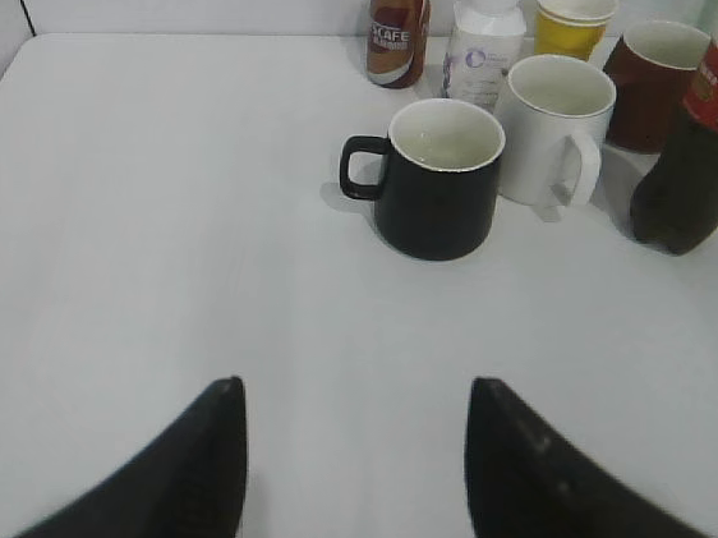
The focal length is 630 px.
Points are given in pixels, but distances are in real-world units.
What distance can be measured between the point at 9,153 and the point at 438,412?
0.409 metres

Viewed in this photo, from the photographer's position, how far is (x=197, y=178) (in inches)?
20.08

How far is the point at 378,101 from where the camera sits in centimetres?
59.3

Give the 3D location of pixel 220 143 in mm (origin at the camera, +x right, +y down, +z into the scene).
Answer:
(-120, -109, 541)

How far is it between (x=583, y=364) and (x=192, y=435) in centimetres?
36.2

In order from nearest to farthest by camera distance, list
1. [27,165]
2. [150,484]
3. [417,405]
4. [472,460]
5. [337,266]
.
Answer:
[150,484], [472,460], [417,405], [337,266], [27,165]

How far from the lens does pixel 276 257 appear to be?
0.458 metres

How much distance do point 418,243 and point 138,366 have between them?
0.206 meters

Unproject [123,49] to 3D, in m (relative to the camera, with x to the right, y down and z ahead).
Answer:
(-0.240, -0.224, 0.632)

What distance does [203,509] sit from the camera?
0.299ft

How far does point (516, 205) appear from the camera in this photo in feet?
1.670

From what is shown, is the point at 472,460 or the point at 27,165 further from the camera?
the point at 27,165

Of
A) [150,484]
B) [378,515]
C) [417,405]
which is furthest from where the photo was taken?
[417,405]

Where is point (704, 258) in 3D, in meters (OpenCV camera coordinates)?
(0.256, -0.008, 0.479)

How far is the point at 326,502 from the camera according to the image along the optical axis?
34.4cm

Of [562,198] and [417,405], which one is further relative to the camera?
[562,198]

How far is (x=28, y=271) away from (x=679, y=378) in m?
0.439

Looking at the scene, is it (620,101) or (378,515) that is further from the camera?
(620,101)

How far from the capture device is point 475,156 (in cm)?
46.1

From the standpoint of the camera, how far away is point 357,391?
0.390m

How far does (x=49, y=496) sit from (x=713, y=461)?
37.1 cm

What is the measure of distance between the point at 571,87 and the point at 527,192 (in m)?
0.092

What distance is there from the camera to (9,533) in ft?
1.065
